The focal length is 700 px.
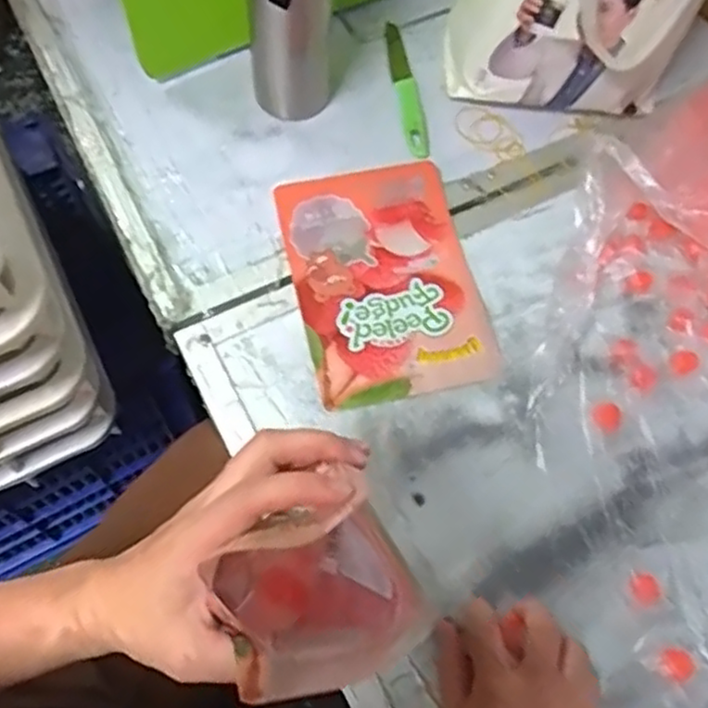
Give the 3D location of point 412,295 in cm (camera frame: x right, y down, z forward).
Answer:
(5.2, -5.2, 61.7)

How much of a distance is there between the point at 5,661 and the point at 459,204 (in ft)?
1.682

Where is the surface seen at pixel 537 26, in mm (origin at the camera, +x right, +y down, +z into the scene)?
(162, -291, 620)

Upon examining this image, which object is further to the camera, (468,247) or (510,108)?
(510,108)

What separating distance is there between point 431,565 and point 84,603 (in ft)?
0.835

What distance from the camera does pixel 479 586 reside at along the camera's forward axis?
1.681ft

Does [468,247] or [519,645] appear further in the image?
[468,247]

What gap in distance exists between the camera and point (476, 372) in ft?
1.921

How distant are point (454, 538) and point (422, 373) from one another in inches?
5.34

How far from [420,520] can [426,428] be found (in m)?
0.074

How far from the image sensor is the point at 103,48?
2.311 ft

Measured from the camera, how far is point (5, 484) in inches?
27.55

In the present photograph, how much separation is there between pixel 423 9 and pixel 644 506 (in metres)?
0.572

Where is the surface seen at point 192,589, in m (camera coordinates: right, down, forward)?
(-0.076, 0.112, 0.330)

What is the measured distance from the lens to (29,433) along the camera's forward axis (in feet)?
2.145

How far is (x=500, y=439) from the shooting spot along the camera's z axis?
0.562 metres

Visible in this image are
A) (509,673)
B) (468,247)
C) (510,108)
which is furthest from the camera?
(510,108)

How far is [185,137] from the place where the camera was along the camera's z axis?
0.682 meters

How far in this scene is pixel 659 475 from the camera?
1.808 ft

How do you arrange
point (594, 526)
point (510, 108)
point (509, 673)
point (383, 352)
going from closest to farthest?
point (509, 673) < point (594, 526) < point (383, 352) < point (510, 108)

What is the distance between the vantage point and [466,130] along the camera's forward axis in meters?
0.702

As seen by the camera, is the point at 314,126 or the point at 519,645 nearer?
the point at 519,645

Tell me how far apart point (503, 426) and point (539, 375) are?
0.171ft
